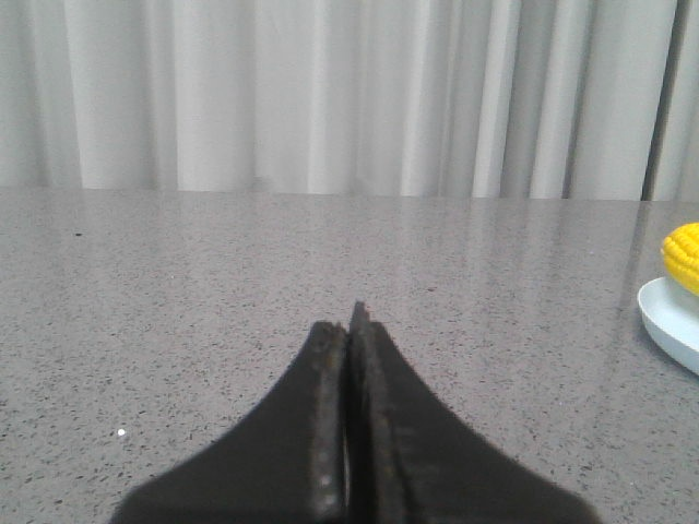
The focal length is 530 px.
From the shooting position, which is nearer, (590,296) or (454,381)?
(454,381)

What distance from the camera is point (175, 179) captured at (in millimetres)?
748

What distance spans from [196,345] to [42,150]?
556 mm

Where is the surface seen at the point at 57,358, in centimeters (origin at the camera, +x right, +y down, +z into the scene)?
(-17.3, 7.1, 31.8)

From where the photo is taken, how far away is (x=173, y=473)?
0.06 meters

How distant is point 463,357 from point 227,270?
0.22m

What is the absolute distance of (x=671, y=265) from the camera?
0.40 m

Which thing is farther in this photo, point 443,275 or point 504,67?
point 504,67

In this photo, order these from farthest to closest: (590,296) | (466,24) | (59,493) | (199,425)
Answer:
(466,24) > (590,296) > (199,425) > (59,493)

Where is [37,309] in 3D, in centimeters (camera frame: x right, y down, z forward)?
(-21.9, 5.0, 37.9)

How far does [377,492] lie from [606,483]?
212mm

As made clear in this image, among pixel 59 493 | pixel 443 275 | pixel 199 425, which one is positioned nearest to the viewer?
pixel 59 493

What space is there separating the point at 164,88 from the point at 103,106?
0.266ft

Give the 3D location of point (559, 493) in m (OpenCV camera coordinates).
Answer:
(0.023, 0.029, 0.061)

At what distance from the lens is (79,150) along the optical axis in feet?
2.36

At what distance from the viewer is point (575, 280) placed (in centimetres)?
46.8

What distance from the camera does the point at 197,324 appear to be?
363mm

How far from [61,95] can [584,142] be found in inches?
28.51

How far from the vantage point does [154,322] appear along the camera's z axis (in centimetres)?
36.4

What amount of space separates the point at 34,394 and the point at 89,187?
0.51m

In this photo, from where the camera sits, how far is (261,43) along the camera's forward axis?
27.83 inches

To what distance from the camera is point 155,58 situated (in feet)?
2.32

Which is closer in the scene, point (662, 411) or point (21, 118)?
point (662, 411)
